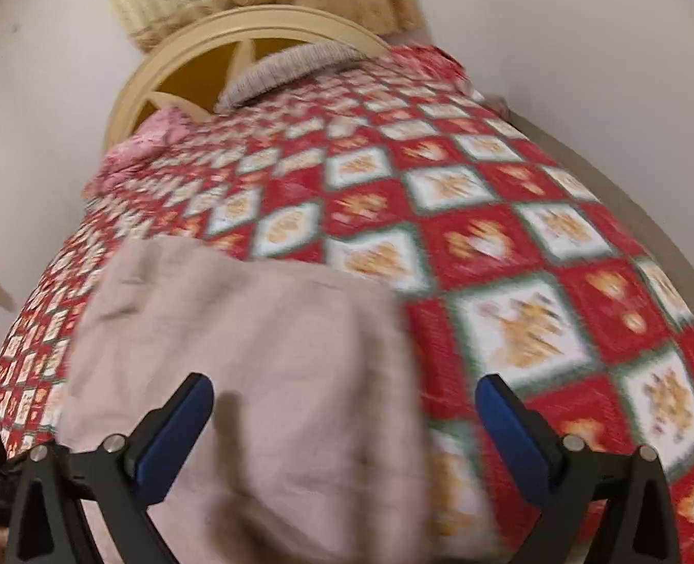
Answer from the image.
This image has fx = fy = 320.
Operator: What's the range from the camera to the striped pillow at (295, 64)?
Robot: Approximately 103.6 cm
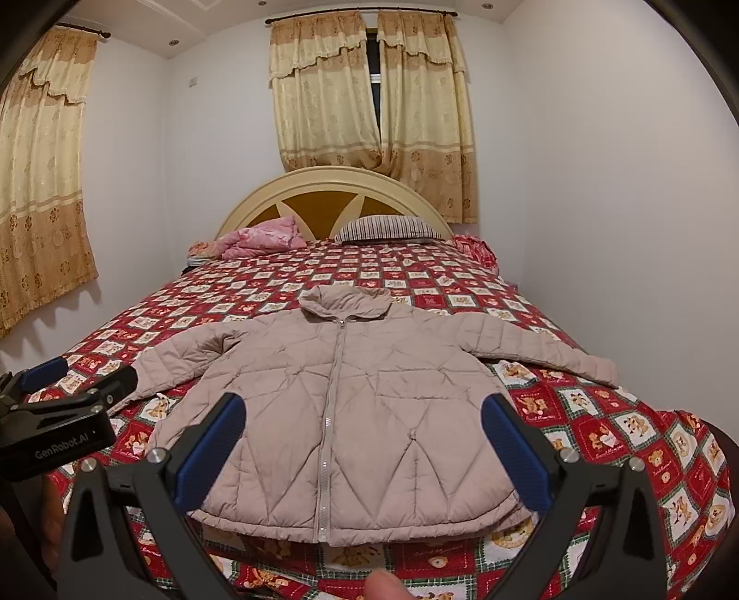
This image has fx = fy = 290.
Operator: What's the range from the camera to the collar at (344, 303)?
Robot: Approximately 75.6 cm
